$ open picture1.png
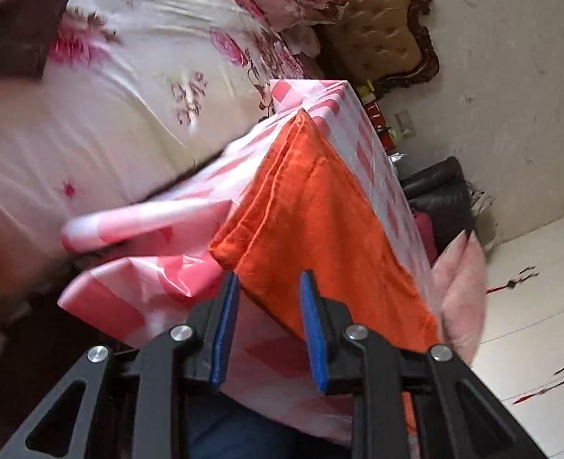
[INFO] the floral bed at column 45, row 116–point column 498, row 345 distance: 1.85m
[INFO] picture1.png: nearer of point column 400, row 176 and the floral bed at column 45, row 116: The floral bed at column 45, row 116
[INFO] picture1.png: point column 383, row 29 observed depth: 1.19m
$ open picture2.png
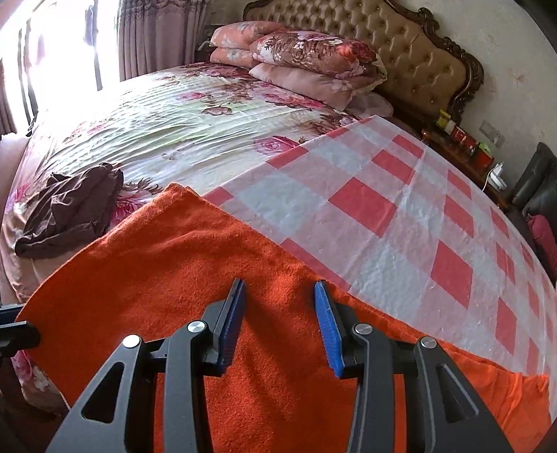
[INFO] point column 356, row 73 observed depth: 0.82m
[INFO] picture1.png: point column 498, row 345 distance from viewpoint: 1.10m
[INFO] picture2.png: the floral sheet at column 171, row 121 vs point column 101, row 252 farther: The floral sheet at column 171, row 121
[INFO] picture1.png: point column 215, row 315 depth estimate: 0.09m
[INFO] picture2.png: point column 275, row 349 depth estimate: 0.10m
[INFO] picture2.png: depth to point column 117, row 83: 1.06m
